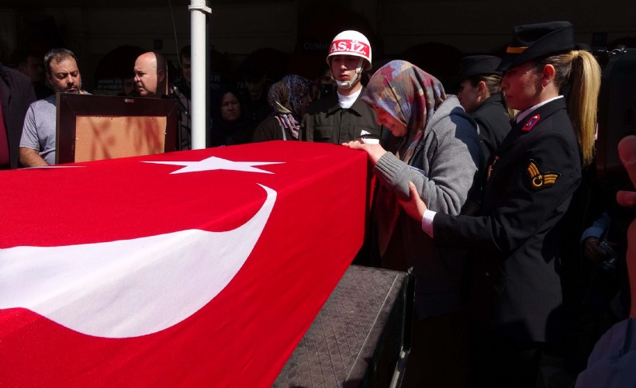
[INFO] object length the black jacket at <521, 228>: 2.5 ft
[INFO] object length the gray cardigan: 2.6 ft
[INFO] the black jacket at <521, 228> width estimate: 1.3 ft
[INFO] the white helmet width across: 0.7 ft
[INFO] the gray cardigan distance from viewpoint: 7.4 ft
